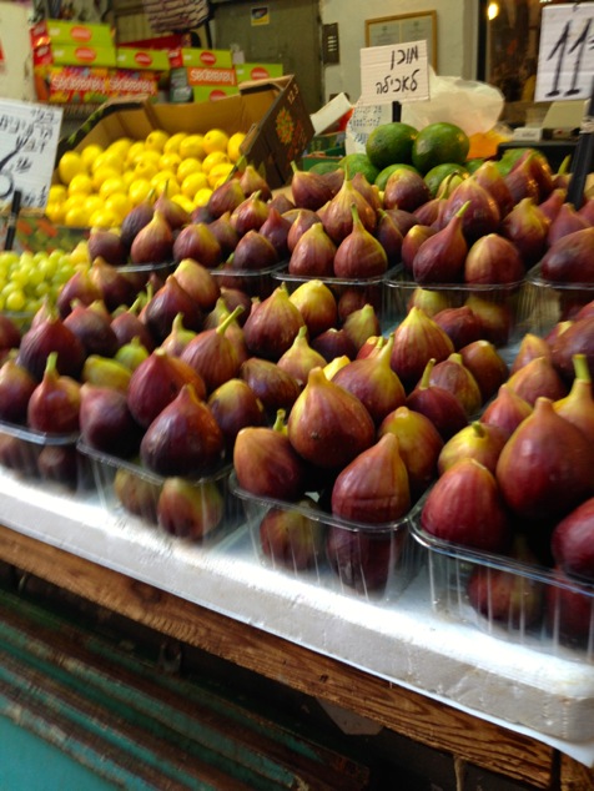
Question: The purple fig located at [328, 423] — how wide is it in reality? Tell me briefly.
Answer: Somewhere near 57 mm.

